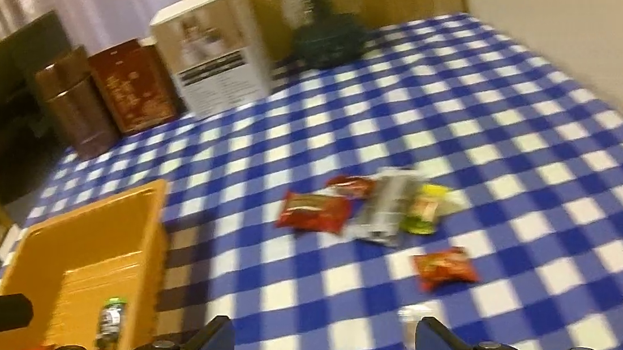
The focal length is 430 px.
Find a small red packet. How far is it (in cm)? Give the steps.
Position in the image: (445, 267)
Edges: (440, 250), (448, 284)
Size in the image = sqrt((448 - 440)^2 + (284 - 250)^2) = 35 px
Physical size: about 2.6 cm
Depth = focal length * physical size / size in the image = 430 * 2.6 / 35 = 31.9 cm
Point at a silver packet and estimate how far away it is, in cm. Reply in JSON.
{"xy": [386, 206], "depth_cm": 36.0}
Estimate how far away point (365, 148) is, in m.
0.473
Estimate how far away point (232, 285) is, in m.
0.375
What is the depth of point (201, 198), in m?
0.496
